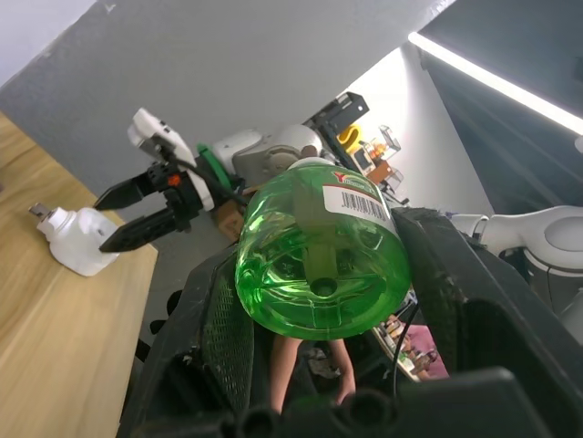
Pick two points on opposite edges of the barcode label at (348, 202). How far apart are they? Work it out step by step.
Real size: about 1.8 cm
Edge pixels: (323, 194), (389, 216)
Apparent size = sqrt((389 - 323)^2 + (216 - 194)^2) = 70 px
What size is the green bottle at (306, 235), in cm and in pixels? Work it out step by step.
Real size: about 4.9 cm
Edge pixels: (282, 175), (347, 336)
Apparent size = sqrt((347 - 282)^2 + (336 - 175)^2) = 174 px
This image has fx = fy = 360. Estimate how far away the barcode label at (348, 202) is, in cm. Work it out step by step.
Depth = focal length * real size / apparent size = 360 * 1.8 / 70 = 9.3 cm
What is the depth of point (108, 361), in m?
0.34
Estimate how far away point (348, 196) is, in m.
0.09
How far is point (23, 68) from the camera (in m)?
0.58
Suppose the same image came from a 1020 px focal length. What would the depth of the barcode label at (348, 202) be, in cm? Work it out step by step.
Depth = focal length * real size / apparent size = 1020 * 1.8 / 70 = 26.2 cm
